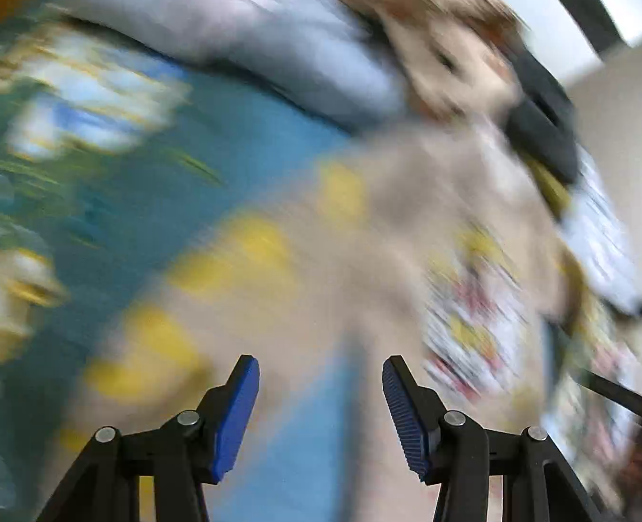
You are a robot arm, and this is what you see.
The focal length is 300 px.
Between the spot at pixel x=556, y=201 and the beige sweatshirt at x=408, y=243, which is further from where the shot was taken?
spot at pixel x=556, y=201
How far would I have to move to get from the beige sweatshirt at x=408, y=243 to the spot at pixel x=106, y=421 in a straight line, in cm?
24.3
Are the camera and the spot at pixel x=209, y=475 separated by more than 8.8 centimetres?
no
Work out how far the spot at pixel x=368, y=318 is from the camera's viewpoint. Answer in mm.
196
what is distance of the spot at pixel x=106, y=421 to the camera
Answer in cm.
10.8
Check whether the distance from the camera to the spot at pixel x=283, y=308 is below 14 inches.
yes
